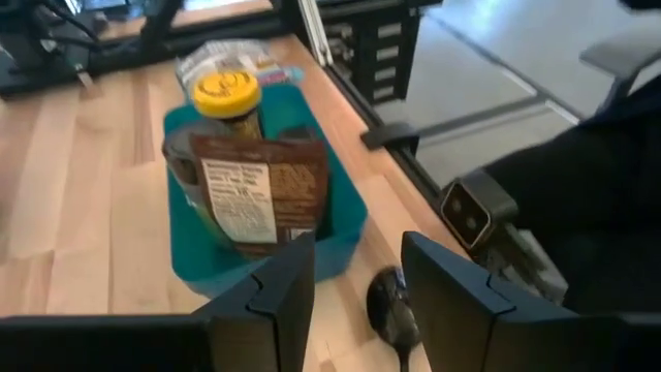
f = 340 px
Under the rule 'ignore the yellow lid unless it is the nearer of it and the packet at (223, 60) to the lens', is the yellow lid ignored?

no

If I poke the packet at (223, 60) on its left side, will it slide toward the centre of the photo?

yes

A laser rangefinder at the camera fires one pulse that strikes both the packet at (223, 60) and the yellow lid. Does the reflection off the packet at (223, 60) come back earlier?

no

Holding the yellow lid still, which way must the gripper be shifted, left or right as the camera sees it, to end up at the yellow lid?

left

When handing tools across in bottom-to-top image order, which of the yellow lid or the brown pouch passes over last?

the yellow lid

